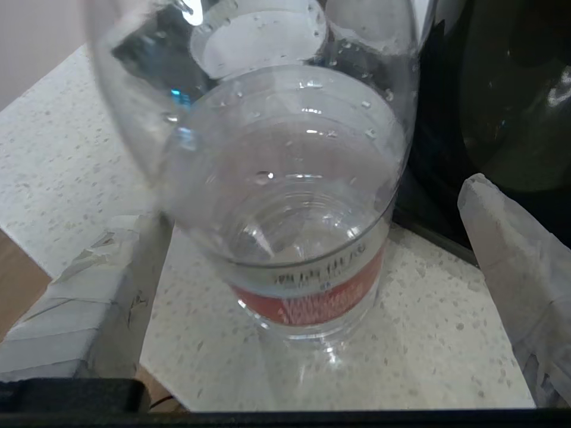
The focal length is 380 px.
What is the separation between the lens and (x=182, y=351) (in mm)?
205

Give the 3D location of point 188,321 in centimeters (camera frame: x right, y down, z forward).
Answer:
(-5.3, 5.9, 21.1)

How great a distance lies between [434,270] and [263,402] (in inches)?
4.36

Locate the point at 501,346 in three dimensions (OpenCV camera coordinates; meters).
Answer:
(0.103, 0.064, 0.181)

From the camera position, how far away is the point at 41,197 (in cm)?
23.2

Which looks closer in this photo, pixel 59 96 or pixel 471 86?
pixel 471 86

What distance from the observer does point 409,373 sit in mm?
182

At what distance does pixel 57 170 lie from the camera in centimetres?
24.0

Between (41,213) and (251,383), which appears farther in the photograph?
(41,213)

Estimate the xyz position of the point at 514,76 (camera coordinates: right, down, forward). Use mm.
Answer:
(78, -47, 129)

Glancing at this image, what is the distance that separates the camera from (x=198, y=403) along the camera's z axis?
0.19 m

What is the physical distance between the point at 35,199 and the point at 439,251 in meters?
0.24

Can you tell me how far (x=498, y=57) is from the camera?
0.426 ft

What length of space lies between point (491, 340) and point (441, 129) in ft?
0.34

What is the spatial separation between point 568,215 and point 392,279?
0.278 ft

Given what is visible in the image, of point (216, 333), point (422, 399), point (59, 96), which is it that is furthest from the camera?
point (59, 96)

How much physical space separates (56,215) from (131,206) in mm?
46

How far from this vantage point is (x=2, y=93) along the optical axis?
1165mm

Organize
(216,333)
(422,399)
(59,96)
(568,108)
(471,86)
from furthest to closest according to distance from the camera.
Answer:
1. (59,96)
2. (216,333)
3. (422,399)
4. (471,86)
5. (568,108)

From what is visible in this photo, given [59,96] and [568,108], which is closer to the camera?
[568,108]

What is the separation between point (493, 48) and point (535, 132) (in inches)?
1.32

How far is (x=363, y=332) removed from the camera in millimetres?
194

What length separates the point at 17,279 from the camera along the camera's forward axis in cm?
114.7
